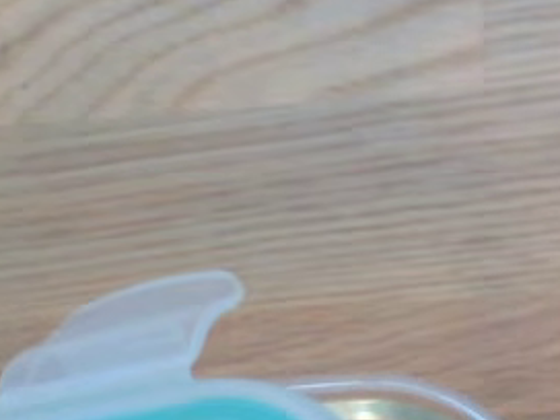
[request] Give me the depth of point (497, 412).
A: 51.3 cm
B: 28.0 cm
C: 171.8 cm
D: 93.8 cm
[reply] B
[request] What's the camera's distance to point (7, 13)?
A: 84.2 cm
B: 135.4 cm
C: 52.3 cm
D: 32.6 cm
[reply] D
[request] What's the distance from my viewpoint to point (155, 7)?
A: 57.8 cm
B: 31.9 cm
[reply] B
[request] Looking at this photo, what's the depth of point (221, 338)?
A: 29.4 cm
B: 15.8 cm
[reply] A
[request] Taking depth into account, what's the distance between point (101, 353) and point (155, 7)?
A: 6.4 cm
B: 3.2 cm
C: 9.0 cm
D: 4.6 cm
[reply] C
